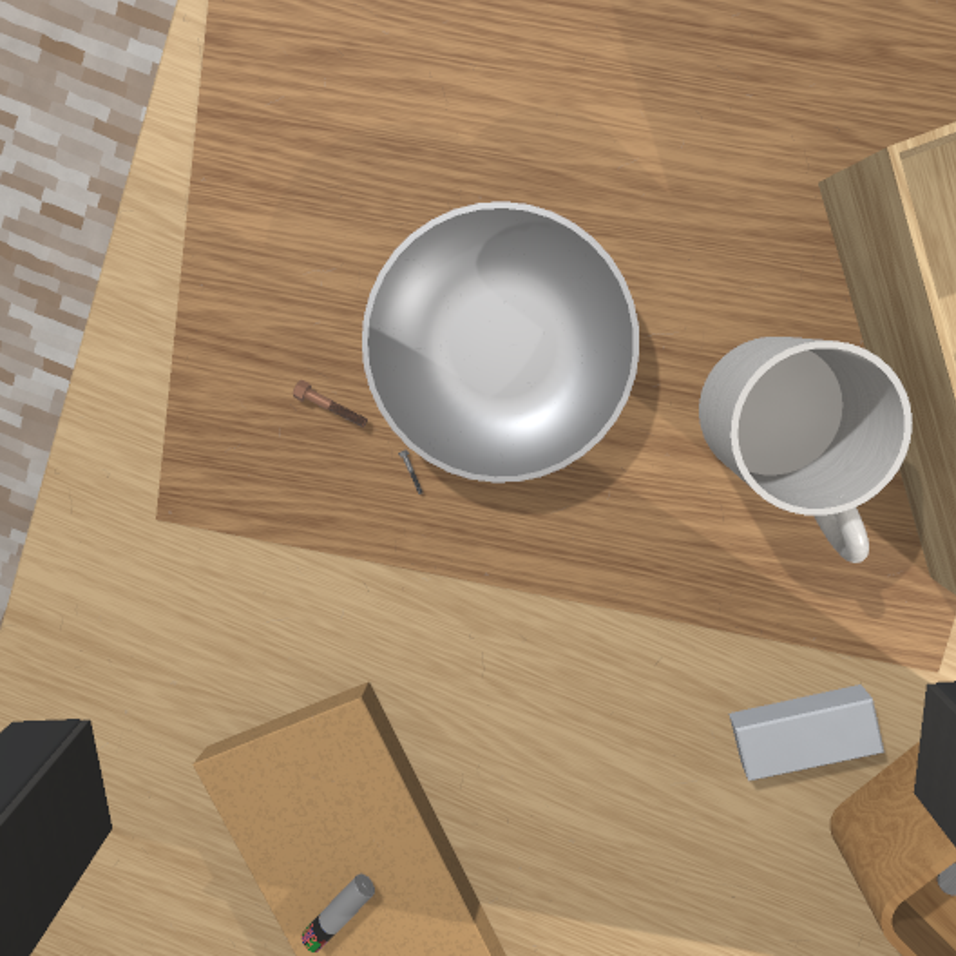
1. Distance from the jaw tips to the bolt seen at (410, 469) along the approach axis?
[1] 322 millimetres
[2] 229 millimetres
[1] 322 millimetres
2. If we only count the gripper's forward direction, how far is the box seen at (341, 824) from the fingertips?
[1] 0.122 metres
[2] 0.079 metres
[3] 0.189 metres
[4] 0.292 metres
[4] 0.292 metres
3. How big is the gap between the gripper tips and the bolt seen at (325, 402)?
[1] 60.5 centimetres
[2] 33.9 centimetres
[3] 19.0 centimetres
[2] 33.9 centimetres
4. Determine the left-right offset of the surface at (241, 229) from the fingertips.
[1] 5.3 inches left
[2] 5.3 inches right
[1] 5.3 inches left
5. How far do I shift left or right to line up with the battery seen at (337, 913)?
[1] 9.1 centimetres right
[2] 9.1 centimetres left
[2] 9.1 centimetres left
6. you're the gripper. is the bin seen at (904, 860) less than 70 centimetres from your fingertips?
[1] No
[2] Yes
[2] Yes
